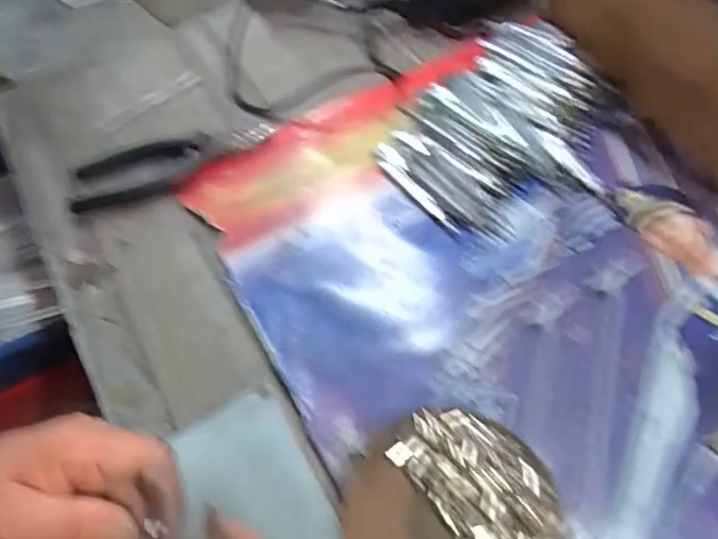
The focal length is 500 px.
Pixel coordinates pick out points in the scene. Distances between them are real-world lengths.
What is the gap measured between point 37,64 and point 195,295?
1.018ft

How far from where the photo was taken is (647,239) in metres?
0.38

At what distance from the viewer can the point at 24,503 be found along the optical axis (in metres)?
0.21

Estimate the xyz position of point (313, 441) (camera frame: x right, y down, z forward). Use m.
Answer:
(-0.028, 0.104, 0.300)

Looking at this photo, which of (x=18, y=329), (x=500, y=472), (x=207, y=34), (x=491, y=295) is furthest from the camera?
(x=207, y=34)

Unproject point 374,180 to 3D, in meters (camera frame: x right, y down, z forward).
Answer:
(0.012, -0.071, 0.409)

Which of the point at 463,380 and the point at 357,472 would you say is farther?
the point at 463,380

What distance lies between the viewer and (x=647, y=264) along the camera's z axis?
368mm

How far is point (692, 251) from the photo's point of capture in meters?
0.37

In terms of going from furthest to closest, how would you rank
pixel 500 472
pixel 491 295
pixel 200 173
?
pixel 200 173 → pixel 491 295 → pixel 500 472

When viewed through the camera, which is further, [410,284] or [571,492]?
[410,284]

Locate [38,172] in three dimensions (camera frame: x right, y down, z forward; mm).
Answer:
(-265, -80, 413)

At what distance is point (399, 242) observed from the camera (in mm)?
382

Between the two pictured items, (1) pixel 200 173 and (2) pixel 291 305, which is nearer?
(2) pixel 291 305

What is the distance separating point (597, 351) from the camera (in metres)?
0.33

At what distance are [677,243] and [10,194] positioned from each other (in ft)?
2.15

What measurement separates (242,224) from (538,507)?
273 mm

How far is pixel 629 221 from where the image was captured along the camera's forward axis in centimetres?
38.8

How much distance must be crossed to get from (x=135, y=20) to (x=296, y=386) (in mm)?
430

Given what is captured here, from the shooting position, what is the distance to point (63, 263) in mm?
368

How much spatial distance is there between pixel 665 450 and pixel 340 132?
329mm

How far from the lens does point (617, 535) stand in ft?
0.90

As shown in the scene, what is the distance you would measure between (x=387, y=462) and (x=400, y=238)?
6.53 inches
